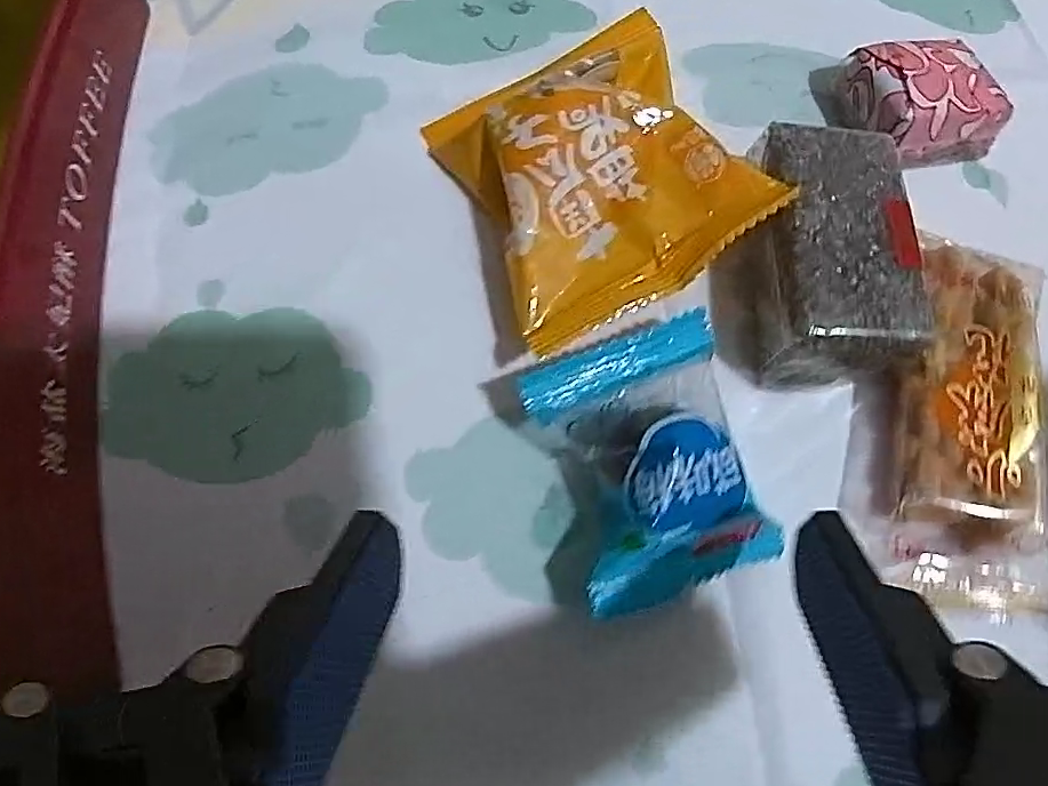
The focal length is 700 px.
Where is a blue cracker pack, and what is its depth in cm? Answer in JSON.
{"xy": [633, 407], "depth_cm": 14.0}
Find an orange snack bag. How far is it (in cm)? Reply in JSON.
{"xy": [620, 200], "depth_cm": 15.5}
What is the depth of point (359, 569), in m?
0.091
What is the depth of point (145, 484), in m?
0.137
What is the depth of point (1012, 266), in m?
0.162
